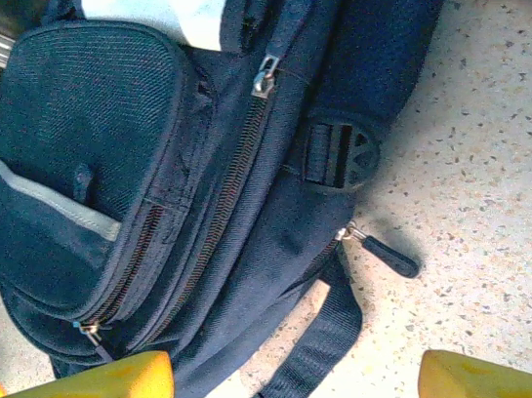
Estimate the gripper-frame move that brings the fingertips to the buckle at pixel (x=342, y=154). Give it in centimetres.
right: 2, up: 3, forward: 9
